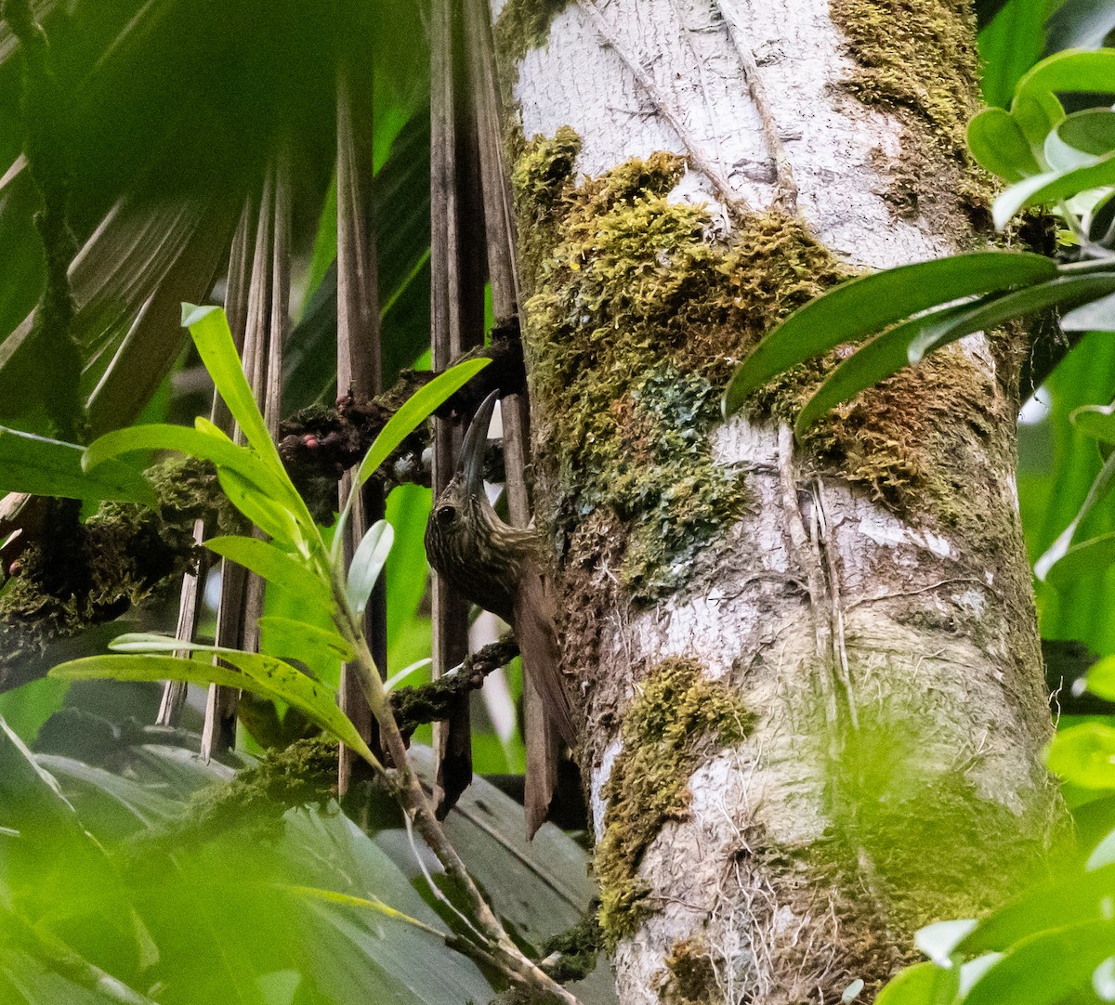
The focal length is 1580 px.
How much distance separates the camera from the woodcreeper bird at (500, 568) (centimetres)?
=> 96.4 cm
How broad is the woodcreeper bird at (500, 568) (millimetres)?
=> 57 mm
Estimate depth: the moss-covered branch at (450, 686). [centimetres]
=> 83.7 cm
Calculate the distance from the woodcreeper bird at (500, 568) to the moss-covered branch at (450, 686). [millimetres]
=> 141 mm
